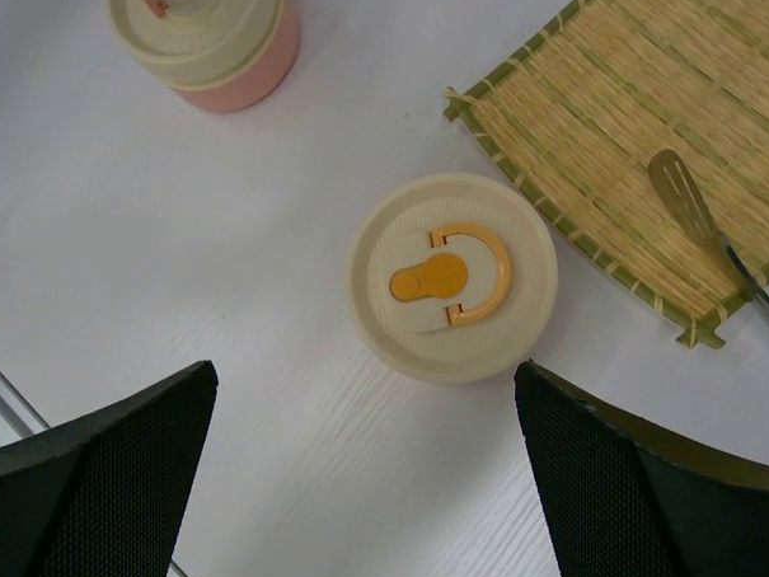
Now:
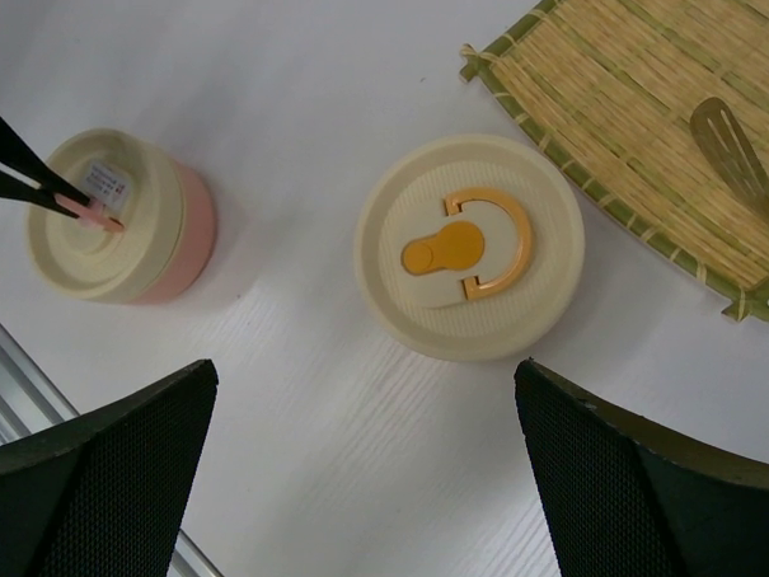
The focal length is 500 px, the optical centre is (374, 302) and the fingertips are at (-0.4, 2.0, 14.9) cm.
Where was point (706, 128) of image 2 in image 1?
[661, 175]
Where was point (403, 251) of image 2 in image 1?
[391, 278]
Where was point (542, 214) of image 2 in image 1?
[519, 248]
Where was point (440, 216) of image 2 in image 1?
[426, 247]
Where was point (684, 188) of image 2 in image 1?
[643, 226]
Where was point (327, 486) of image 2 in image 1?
[309, 501]
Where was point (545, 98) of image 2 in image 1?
[520, 139]
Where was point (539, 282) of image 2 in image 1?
[516, 311]
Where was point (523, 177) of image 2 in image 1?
[502, 214]
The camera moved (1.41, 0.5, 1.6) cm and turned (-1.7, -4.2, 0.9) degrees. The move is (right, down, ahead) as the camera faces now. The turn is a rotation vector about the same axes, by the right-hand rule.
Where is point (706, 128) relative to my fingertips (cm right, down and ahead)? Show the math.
Same point in image 1: (661, 175)
Lens distortion: small
Without the rotation = (661, 175) rotated by (1.7, 4.2, -0.9) degrees = (712, 148)
Disparity in y = 148 - 128 = 20 px
Pixels from centre = 148 - 302 = -154 px
Depth = (focal length * move down - pixels from centre * move ahead) / disparity = (500 * 0.5 - (-154) * 1.6) / 20 = (250 - (-246.4)) / 20 = 496.4 / 20 = 24.8 cm
Right of the camera ≈ 16.7 cm
Down from the camera ≈ -8.8 cm
From the fingertips = (right, down, depth) - fingertips = (16.7, -8.8, 24.8) - (-0.4, 2.0, 14.9) = (17.1, -10.8, 9.9) cm
Between the fingers? no
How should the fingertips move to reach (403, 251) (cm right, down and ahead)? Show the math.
Same point in image 1: (391, 278)
Lens distortion: small
Without the rotation = (391, 278) rotated by (1.7, 4.2, -0.9) degrees = (427, 262)
Disparity in x = 427 - 403 = 24 px
Pixels from centre = 427 - 374 = 53 px
Depth = (focal length * move right - pixels from centre * move ahead) / disparity = (500 * 1.41 - 53 * 1.6) / 24 = (705 - 84.8) / 24 = 620.2 / 24 = 25.8 cm
Right of the camera = (x - centre x) * depth / focal length = (403 - 374) * 25.8 / 500 = 1.5 cm
Down from the camera = (y - centre y) * depth / focal length = (251 - 302) * 25.8 / 500 = -2.6 cm
From the fingertips = (right, down, depth) - fingertips = (1.5, -2.6, 25.8) - (-0.4, 2.0, 14.9) = (1.9, -4.6, 10.9) cm
Between the fingers? no
